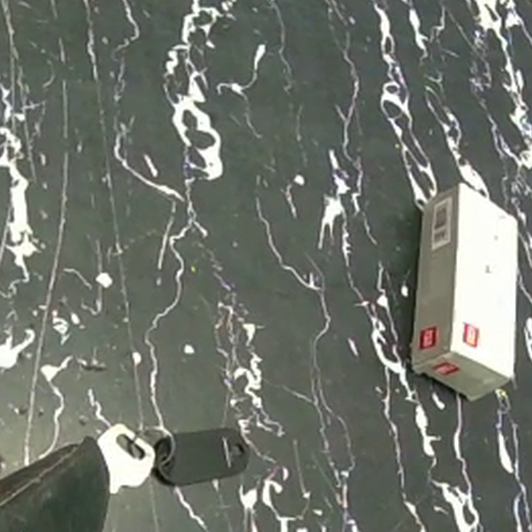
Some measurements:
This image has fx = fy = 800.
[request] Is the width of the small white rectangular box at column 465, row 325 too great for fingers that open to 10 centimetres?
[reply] no
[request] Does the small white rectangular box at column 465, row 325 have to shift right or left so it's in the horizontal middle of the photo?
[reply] left
